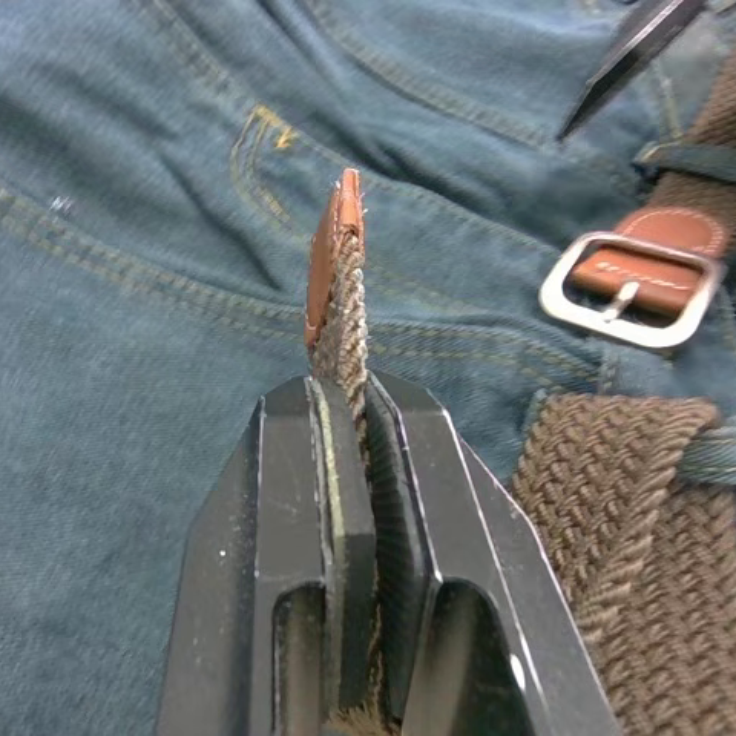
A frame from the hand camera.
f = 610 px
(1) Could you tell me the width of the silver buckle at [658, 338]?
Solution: Around 4.2 cm, I'd say.
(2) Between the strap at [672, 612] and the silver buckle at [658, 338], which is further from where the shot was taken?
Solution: The more distant is the silver buckle.
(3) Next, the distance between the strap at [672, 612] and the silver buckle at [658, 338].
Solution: Estimated: 7.5 cm.
